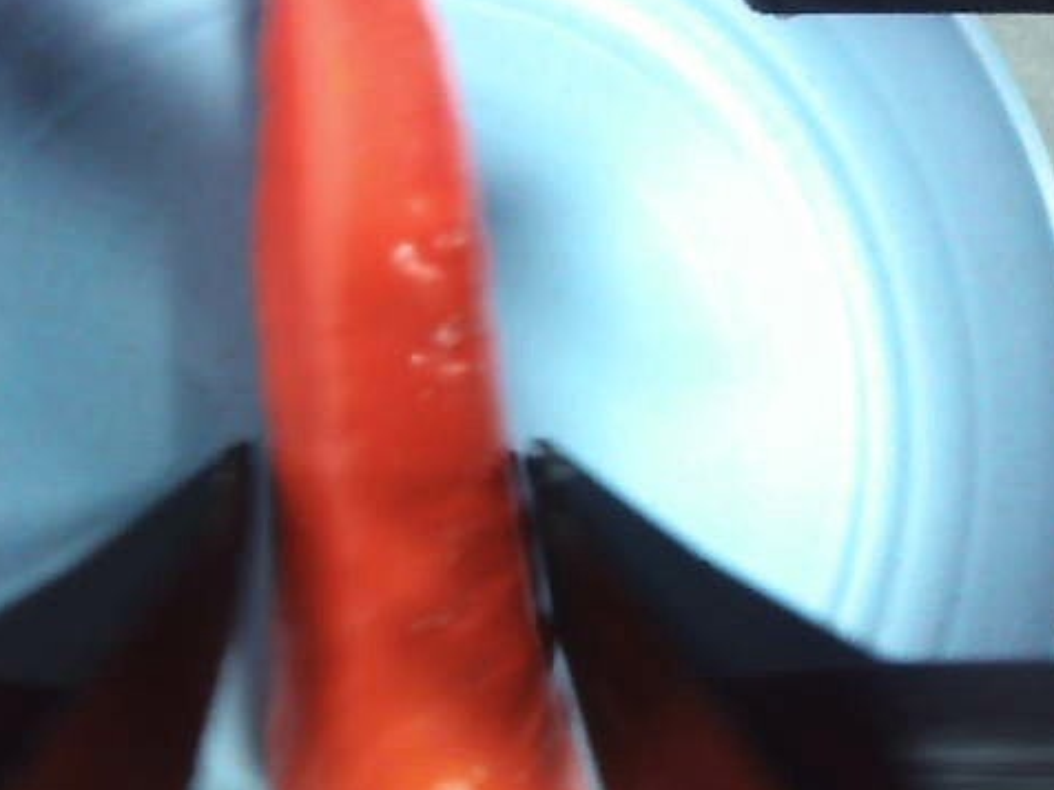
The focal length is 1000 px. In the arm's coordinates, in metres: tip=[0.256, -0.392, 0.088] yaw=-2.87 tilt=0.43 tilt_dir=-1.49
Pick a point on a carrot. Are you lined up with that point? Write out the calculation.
Carrot: at (377, 317)
Spot straight below the gripper: (392, 474)
Error right in the picture ≈ -0.003 m
Error up in the picture ≈ 0.020 m
Picture right, in the arm's axes = (cos(yaw), sin(yaw)) = (cos(-2.87), sin(-2.87)) = (-0.963, -0.268)
Picture up, in the arm's axes = (-sin(yaw), cos(yaw)) = (0.268, -0.963)
Move = error right × picture right + error up × picture up = -0.003 × (-0.963, -0.268) + 0.020 × (0.268, -0.963) = (0.008, -0.018) m
Target = tip + move = (0.256, -0.392) + (0.008, -0.018) = (0.264, -0.410) m
Distance to move = √(0.008² + (-0.018)²) = 0.01970 m
Lined up (within 0.02 m)? 0.01970 < 0.02, so yes
